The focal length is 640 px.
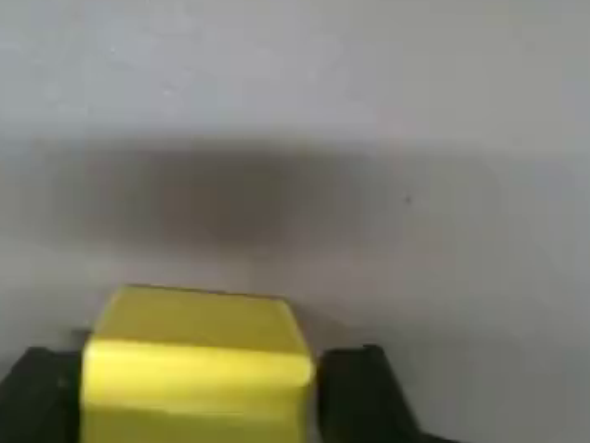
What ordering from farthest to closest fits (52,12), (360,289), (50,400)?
(360,289)
(52,12)
(50,400)

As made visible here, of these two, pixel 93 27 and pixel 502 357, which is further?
pixel 502 357

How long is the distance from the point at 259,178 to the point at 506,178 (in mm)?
72

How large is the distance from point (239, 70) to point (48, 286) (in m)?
0.08

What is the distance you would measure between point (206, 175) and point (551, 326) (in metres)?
0.11

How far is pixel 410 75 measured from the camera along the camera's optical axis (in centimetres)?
18.3

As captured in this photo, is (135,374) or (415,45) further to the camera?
(415,45)

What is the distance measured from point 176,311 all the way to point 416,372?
3.14 inches

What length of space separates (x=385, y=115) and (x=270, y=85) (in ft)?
0.11

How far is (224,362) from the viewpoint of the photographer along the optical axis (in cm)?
13.0

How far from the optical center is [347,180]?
185 millimetres

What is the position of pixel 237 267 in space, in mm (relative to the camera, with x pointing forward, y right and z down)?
(184, -17, 13)

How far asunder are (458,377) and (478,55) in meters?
0.10

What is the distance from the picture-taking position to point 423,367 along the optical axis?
0.643 feet

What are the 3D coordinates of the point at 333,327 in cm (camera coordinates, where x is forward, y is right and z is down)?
(19.0, 1.1, 3.0)

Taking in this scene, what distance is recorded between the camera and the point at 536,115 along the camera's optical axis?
190 millimetres

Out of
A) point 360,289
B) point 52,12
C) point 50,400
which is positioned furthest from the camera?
point 360,289

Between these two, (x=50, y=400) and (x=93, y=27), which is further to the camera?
(x=93, y=27)

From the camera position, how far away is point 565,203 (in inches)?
7.68

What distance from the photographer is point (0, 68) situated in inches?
6.58

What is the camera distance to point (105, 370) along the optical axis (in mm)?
127

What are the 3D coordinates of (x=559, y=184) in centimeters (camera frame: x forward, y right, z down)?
(19.4, 7.8, -1.1)

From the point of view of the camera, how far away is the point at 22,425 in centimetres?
11.0
